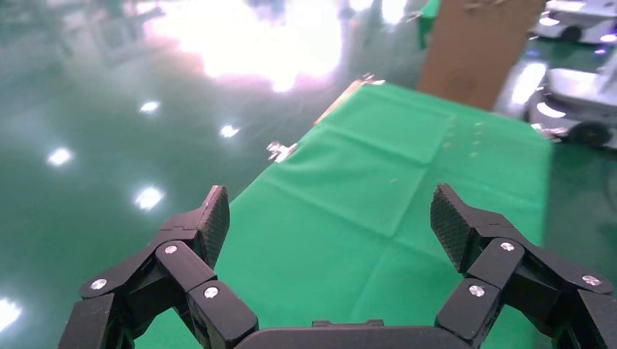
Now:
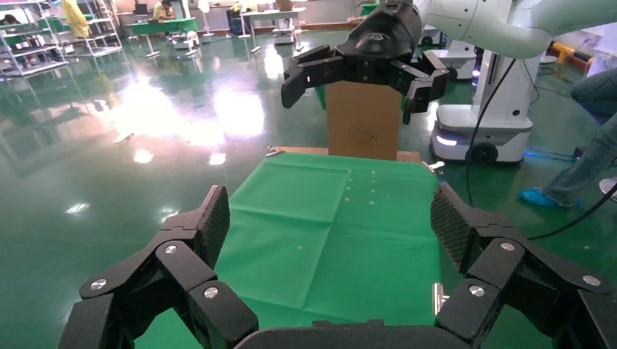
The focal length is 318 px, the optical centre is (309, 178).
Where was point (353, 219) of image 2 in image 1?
[452, 166]
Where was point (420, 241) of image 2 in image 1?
[524, 205]
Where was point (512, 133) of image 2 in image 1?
out of view
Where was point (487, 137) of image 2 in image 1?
[603, 116]
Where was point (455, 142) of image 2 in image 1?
[561, 114]
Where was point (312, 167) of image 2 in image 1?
[410, 104]
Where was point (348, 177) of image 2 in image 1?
[449, 123]
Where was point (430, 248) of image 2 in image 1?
[533, 214]
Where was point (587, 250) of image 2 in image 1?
out of view
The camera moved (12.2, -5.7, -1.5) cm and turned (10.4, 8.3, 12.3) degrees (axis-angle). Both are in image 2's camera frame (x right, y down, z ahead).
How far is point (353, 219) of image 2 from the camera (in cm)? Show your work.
In image 1: (452, 166)
Lens distortion: small
Without the rotation = (452, 166) rotated by (-10.4, -8.3, -12.3) degrees = (401, 199)
Disparity in x = 401 − 353 = 48 px
Pixels from centre = 401 − 309 = 92 px
Depth = (focal length × move right − pixels from centre × move ahead) ÷ disparity = (318 × 12.2 − 92 × (-1.5)) ÷ 48 = (3879.6 − (-138)) ÷ 48 = 4017.6 ÷ 48 = 83.7 cm
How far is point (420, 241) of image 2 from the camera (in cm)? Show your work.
In image 1: (524, 205)
Lens distortion: small
Without the rotation = (524, 205) rotated by (-10.4, -8.3, -12.3) degrees = (472, 220)
Disparity in x = 472 − 420 = 52 px
Pixels from centre = 472 − 309 = 163 px
Depth = (focal length × move right − pixels from centre × move ahead) ÷ disparity = (318 × 12.2 − 163 × (-1.5)) ÷ 52 = (3879.6 − (-244.5)) ÷ 52 = 4124.1 ÷ 52 = 79.3 cm
